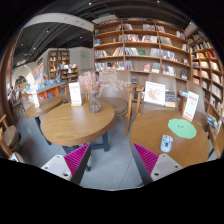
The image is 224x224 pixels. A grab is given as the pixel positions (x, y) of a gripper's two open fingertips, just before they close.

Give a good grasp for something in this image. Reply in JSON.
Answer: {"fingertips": [[159, 138], [173, 142]]}

